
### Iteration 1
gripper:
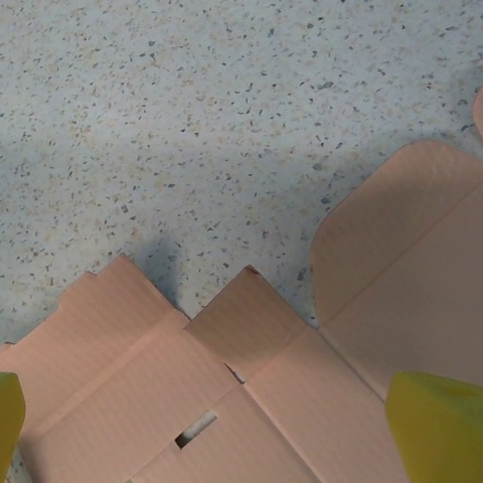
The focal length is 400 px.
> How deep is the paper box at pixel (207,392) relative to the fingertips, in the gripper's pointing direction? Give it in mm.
59 millimeters forward.

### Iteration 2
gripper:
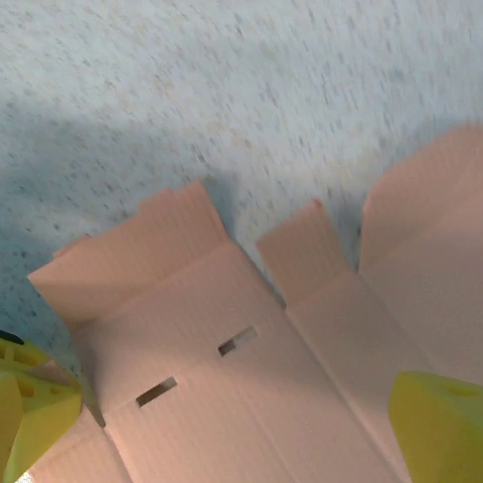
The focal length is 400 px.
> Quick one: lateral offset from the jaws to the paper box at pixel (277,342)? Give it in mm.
37 millimeters right, roughly.

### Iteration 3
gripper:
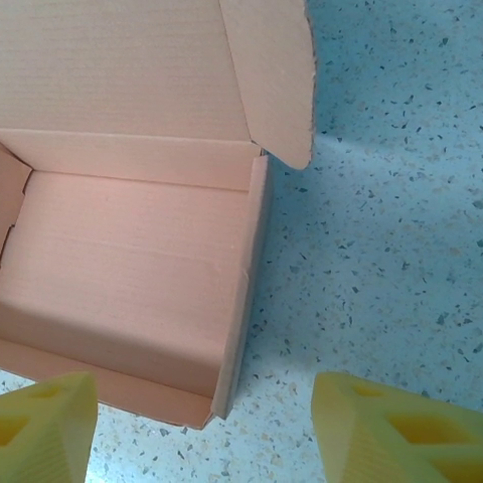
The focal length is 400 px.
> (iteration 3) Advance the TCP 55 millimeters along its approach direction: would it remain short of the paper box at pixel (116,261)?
Yes
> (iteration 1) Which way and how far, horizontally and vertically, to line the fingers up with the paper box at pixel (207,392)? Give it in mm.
It needs 3 millimeters right and 64 millimeters down.
